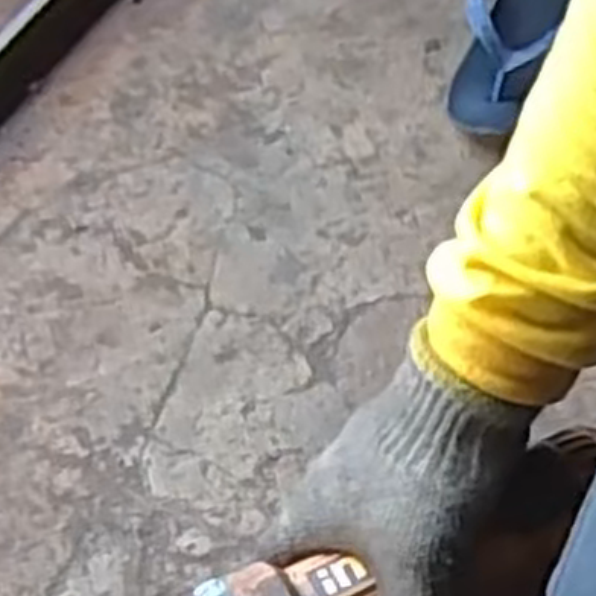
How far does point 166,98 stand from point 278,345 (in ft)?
0.740

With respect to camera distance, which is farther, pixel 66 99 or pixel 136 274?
pixel 66 99

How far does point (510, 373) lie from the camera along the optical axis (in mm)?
433

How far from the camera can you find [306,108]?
816mm

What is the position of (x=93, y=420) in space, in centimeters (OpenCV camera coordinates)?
(-12.4, 7.5, 69.2)

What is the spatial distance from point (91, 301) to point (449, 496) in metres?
0.367

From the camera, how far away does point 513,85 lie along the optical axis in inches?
30.83

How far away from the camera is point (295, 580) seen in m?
0.467

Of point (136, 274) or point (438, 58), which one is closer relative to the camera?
point (136, 274)

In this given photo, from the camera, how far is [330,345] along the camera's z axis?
707 millimetres

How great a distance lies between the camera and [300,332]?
712mm

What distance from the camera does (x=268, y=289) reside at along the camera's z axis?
73.0cm

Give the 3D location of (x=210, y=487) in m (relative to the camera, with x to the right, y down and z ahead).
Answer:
(-0.051, 0.111, 0.657)

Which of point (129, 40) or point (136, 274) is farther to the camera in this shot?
point (129, 40)

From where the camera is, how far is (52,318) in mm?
735

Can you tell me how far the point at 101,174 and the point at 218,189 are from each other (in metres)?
0.083

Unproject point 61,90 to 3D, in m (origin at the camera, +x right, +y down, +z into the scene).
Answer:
(-0.169, -0.147, 0.845)

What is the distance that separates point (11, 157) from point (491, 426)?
48.0 centimetres

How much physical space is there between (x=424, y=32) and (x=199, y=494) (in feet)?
1.280

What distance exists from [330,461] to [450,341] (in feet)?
0.252

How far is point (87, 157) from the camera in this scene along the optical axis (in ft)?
2.636
